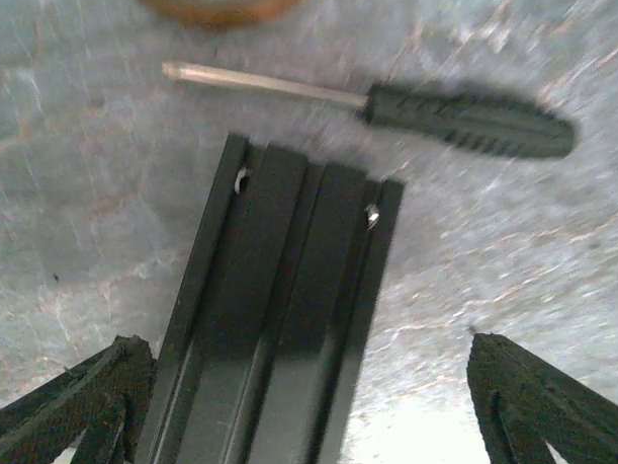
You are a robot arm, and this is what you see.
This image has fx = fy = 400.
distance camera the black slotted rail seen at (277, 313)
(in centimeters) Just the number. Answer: 12.2
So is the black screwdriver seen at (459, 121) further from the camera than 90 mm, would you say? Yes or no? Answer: yes
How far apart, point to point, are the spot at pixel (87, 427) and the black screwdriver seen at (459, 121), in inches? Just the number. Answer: 5.4
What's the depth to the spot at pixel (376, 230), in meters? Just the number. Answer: 0.124
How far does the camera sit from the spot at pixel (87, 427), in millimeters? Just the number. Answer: 69
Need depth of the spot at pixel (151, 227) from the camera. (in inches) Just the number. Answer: 5.7
